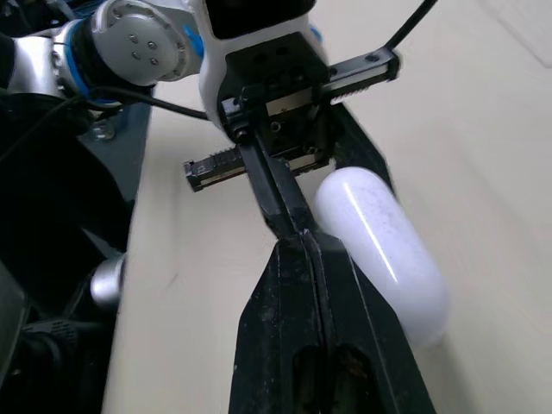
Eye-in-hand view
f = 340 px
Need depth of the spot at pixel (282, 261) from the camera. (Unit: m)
about 0.074 m
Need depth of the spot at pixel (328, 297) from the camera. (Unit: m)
about 0.066 m
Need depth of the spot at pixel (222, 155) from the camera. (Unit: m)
about 0.146 m
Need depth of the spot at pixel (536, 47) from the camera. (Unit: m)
about 0.307 m
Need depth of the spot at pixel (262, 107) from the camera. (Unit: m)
about 0.132 m
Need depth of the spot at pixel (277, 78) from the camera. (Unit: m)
about 0.132 m
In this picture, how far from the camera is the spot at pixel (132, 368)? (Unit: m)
about 0.223 m
